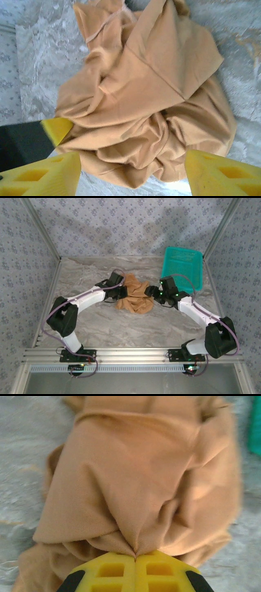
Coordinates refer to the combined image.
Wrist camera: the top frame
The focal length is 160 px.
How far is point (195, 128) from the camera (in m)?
0.160
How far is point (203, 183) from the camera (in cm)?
7.2
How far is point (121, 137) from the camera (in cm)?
18.0
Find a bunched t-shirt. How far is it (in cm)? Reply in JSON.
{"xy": [142, 102], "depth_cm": 16.5}
